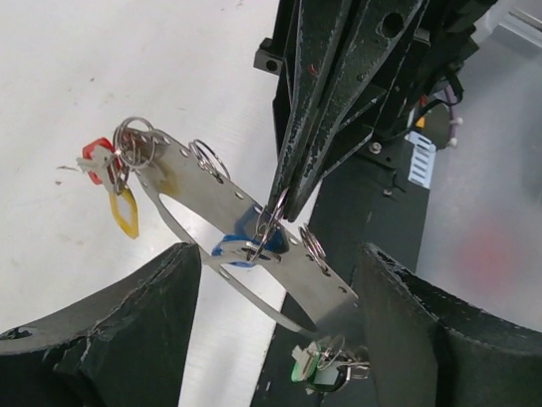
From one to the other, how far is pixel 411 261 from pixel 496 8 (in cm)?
25.9

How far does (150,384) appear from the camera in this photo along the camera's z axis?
0.319 ft

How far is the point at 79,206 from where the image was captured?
1.285 ft

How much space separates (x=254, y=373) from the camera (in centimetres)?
38.1

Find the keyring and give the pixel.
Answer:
[195, 181]

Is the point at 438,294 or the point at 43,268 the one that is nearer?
the point at 438,294

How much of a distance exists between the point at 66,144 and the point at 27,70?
3.45 inches

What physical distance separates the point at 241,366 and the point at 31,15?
40.5cm

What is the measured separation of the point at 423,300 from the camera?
0.301 ft

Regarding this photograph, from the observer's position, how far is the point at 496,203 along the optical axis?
1.738 ft

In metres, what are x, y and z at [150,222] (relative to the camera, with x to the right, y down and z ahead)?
(-0.111, 0.018, 0.404)

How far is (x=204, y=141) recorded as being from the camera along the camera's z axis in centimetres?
44.7

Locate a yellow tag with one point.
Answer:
[124,213]

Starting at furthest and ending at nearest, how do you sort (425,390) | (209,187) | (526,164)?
(526,164), (209,187), (425,390)

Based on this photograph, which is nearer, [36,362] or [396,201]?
[36,362]

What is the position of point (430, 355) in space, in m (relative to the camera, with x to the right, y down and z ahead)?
(0.028, 0.026, 0.074)

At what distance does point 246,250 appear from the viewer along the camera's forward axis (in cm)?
19.2

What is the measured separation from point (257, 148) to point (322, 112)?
30.2 centimetres

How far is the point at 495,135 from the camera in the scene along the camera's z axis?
0.57 meters
